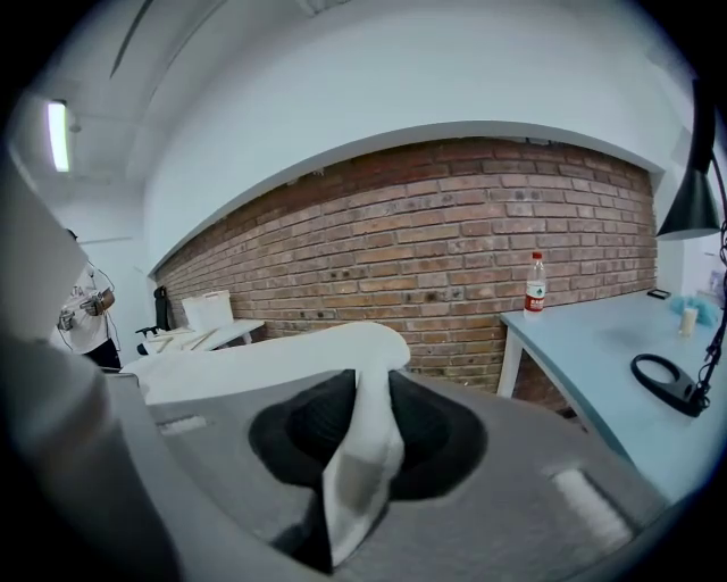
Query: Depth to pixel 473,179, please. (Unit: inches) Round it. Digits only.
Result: 20
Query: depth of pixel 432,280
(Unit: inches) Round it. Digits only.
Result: 25
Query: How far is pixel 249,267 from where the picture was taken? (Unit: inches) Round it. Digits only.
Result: 36
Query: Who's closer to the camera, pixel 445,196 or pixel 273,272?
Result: pixel 445,196
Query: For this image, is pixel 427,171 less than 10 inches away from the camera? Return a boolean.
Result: False
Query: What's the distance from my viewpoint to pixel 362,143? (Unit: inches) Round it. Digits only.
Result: 19
